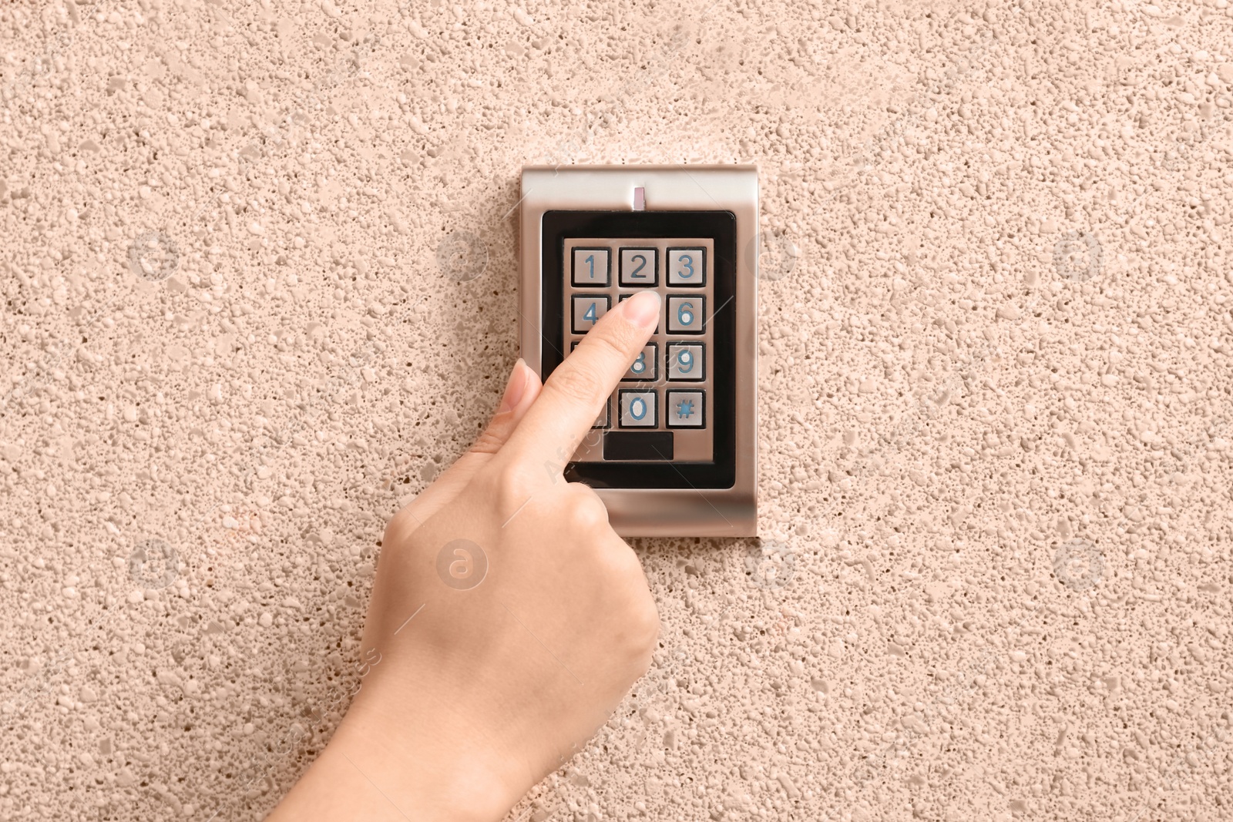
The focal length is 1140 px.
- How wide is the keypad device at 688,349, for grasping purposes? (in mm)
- 74 mm
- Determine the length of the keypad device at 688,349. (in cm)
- 12.0 cm
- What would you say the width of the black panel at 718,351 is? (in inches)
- 2.5 in
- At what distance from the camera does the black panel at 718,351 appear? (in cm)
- 36.5 cm
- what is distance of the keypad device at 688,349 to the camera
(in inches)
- 14.3 in
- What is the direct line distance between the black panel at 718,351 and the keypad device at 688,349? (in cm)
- 1.0 cm
